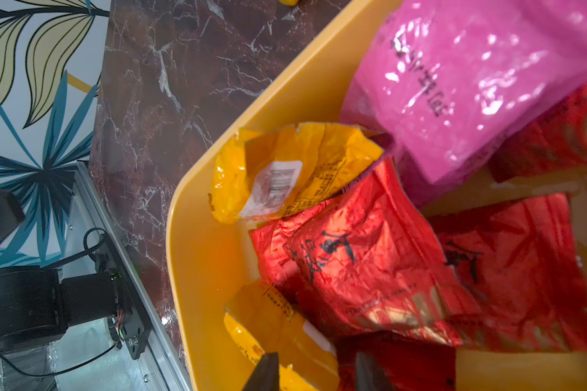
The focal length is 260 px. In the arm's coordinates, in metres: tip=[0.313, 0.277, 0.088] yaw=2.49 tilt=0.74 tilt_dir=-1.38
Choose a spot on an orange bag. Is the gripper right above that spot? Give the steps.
Orange bag: pixel (284, 330)
Going straight down, the gripper lands at: (352, 337)
Error right in the picture ≈ -0.022 m
Error up in the picture ≈ 0.004 m
Picture right, in the arm's axes = (cos(yaw), sin(yaw)) = (cos(2.49), sin(2.49)) = (-0.795, 0.606)
Picture up, in the arm's axes = (-sin(yaw), cos(yaw)) = (-0.606, -0.795)
Move = error right × picture right + error up × picture up = -0.022 × (-0.795, 0.606) + 0.004 × (-0.606, -0.795) = (0.015, -0.017) m
Target = tip + move = (0.313, 0.277) + (0.015, -0.017) = (0.328, 0.260) m
Distance to move = √(0.015² + (-0.017)²) = 0.023 m
Lined up (within 0.02 m)? 0.023 ≥ 0.02, so no
